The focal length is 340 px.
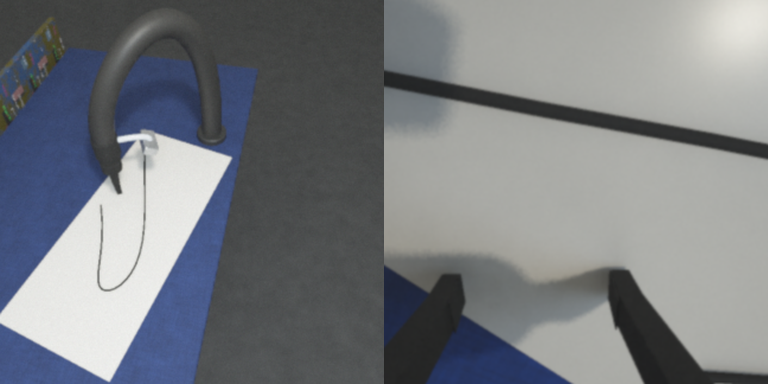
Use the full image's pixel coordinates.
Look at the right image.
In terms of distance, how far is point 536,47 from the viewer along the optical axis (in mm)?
117

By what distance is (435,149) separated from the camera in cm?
12.8

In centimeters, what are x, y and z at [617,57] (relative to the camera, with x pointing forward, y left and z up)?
(12.0, -1.3, 4.5)

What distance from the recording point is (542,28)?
115 millimetres

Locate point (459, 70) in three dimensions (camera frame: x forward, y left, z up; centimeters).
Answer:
(11.8, 4.1, 4.2)

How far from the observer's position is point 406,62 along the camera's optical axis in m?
0.116

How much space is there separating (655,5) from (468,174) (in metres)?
0.087

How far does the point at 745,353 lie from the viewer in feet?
0.570

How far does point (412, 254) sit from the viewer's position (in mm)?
144

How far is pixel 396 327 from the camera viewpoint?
0.160m

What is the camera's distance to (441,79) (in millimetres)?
119

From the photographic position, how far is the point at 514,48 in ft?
0.383

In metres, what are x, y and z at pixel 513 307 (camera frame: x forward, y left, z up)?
(0.158, 0.030, -0.054)
